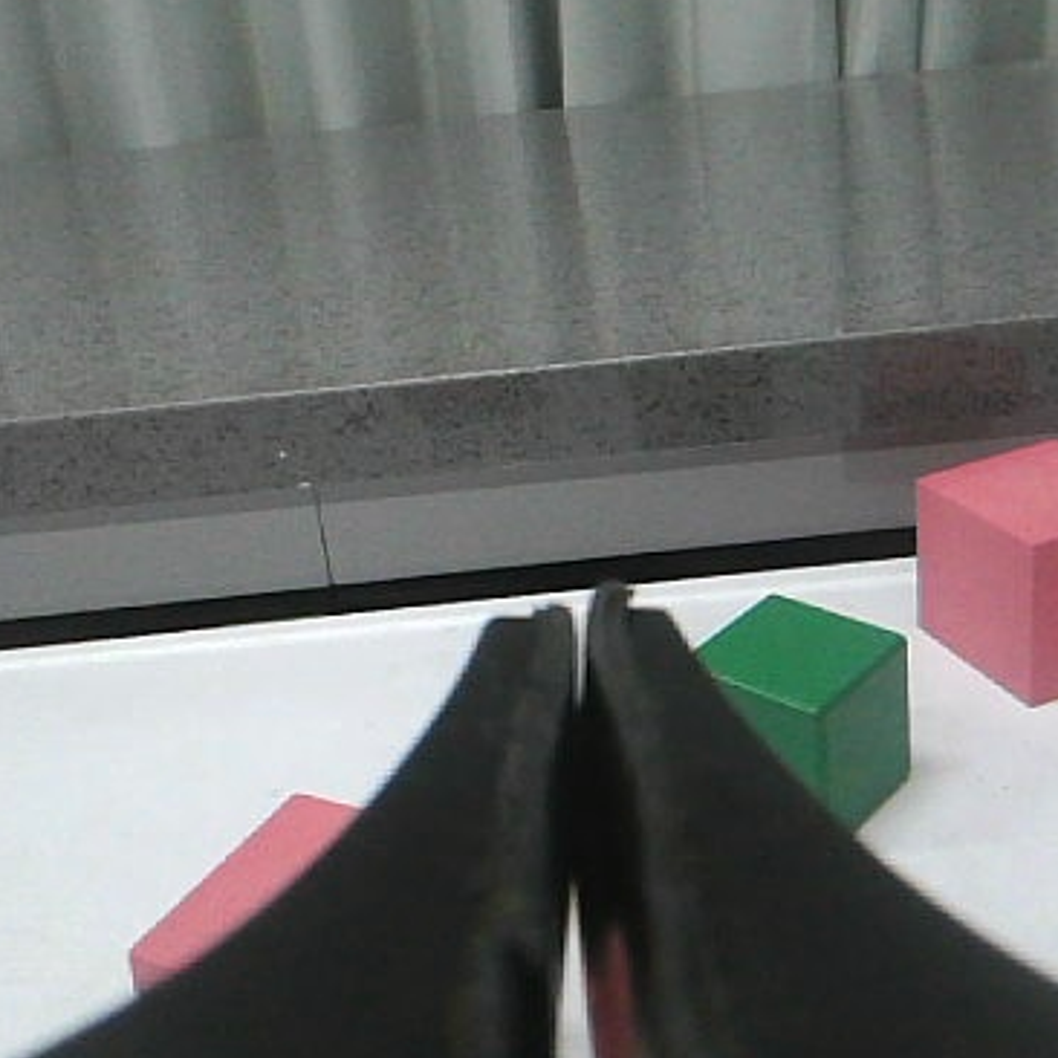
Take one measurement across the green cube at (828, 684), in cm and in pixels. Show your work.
True size ≈ 6.5 cm
Opposite edges: (754, 605), (907, 767)
Size in pixels = √((907 - 754)² + (767 - 605)²) = 223 px
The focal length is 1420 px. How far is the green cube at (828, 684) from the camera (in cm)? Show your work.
Depth = focal length × true size / size in pixels = 1420 × 6.5 / 223 = 41.4 cm
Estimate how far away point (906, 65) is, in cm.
111.1
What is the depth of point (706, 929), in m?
0.07
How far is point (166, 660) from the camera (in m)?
0.55
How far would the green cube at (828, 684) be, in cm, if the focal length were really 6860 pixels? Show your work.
Depth = focal length × true size / size in pixels = 6860 × 6.5 / 223 = 200.0 cm
